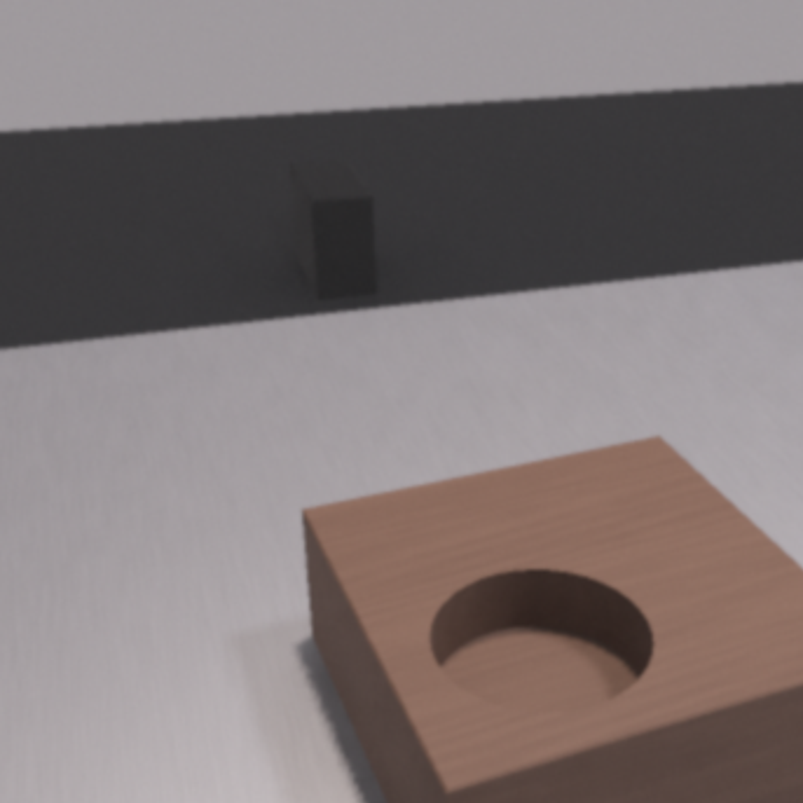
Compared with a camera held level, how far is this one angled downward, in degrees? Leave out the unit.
28
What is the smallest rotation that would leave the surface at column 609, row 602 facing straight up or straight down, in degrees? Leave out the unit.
89
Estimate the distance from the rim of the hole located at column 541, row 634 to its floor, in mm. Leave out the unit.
16
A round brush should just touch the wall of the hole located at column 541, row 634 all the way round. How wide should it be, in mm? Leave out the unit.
46
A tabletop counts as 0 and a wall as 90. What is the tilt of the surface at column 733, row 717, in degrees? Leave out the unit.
89
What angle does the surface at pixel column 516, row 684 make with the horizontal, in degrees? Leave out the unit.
0
